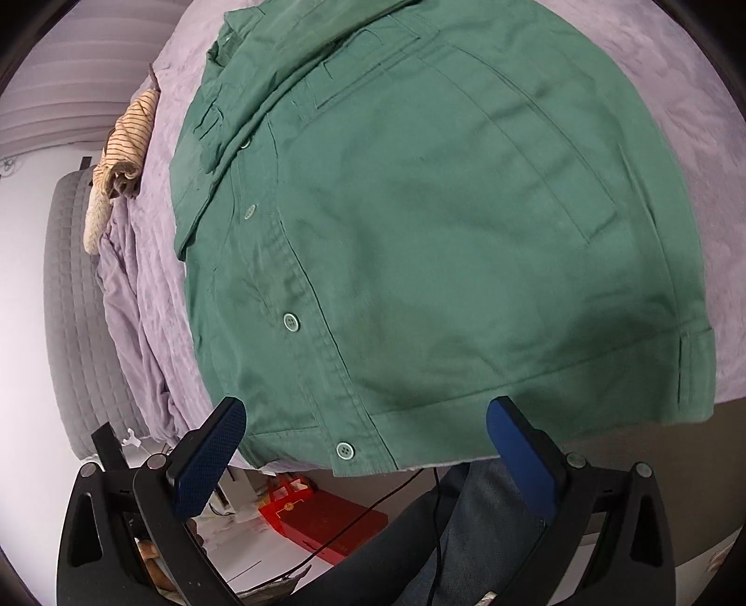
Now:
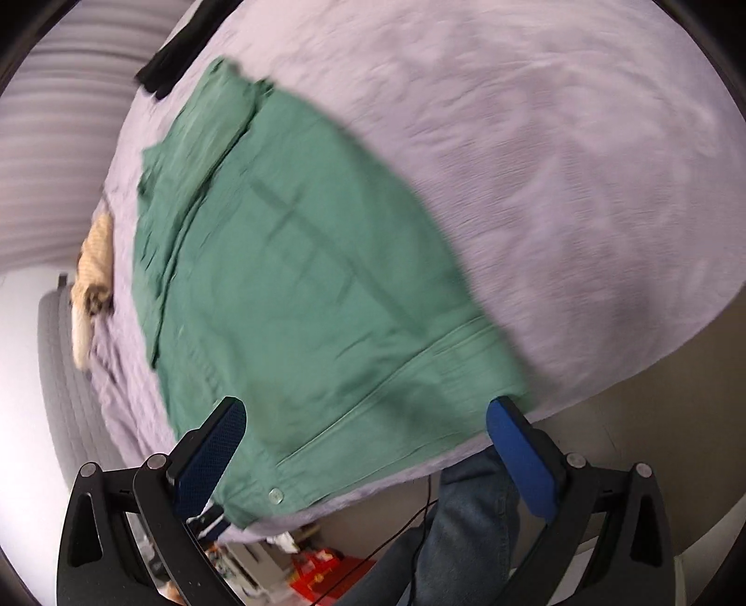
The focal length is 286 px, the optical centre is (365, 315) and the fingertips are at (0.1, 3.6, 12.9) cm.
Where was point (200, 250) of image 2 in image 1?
[310, 113]
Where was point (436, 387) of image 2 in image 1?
[670, 371]
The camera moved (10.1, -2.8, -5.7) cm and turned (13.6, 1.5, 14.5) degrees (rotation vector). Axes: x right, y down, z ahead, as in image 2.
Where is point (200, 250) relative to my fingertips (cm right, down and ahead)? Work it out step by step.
In image 1: (310, 113)
Lens distortion: too large to triangulate
Depth ≈ 26.5 cm
Right of the camera ≈ -17.8 cm
Down from the camera ≈ -7.0 cm
From the fingertips = (right, down, depth) - fingertips = (-17.8, -7.0, 26.5) - (0.1, 3.6, 12.9) = (-17.9, -10.6, 13.6) cm
Between the fingers? no
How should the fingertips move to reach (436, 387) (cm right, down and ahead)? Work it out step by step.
In image 1: (670, 371)
Lens distortion: too large to triangulate
Depth ≈ 13.1 cm
Right of the camera ≈ 3.4 cm
Down from the camera ≈ 3.4 cm
From the fingertips = (right, down, depth) - fingertips = (3.4, 3.4, 13.1) - (0.1, 3.6, 12.9) = (3.3, -0.2, 0.2) cm
Between the fingers? maybe
